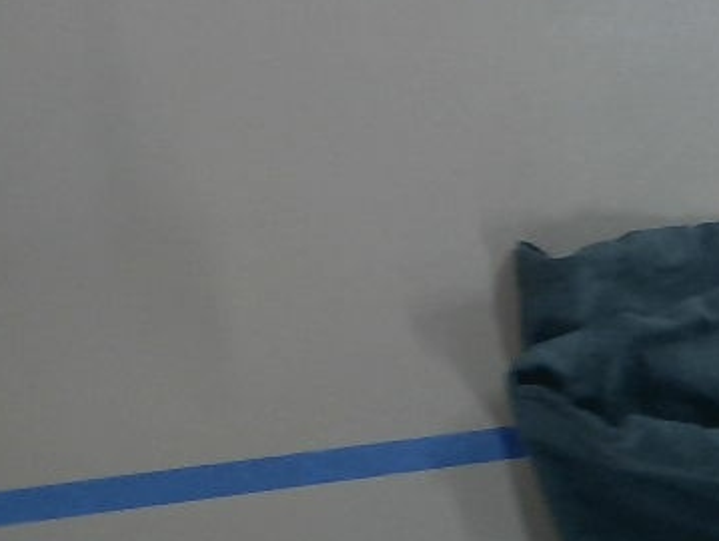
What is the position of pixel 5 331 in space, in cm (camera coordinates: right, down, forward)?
(-10.7, 1.8, 28.9)

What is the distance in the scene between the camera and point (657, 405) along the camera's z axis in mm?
291

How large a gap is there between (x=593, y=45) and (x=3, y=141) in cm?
19.8

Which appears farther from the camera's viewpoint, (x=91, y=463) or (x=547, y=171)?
(x=547, y=171)

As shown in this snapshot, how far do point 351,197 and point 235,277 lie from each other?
4.5cm

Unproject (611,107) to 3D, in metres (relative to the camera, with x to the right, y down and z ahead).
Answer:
(0.086, -0.056, 0.313)

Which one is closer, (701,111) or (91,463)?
(91,463)

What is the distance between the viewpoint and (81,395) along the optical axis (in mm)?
289

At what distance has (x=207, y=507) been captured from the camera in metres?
0.288

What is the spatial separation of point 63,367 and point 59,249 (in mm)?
36

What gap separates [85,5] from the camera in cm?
30.3

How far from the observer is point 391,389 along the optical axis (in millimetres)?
297

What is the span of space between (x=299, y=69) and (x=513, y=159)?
7.7cm

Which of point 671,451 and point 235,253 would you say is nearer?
point 671,451

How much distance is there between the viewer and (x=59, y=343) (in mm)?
290

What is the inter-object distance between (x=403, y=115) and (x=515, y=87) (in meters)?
0.040

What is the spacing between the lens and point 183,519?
0.288 metres

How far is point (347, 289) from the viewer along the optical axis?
29.9 cm

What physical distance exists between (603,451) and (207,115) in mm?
162

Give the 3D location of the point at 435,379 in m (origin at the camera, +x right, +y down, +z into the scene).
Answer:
(0.024, 0.034, 0.298)

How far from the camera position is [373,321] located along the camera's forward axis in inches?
11.75
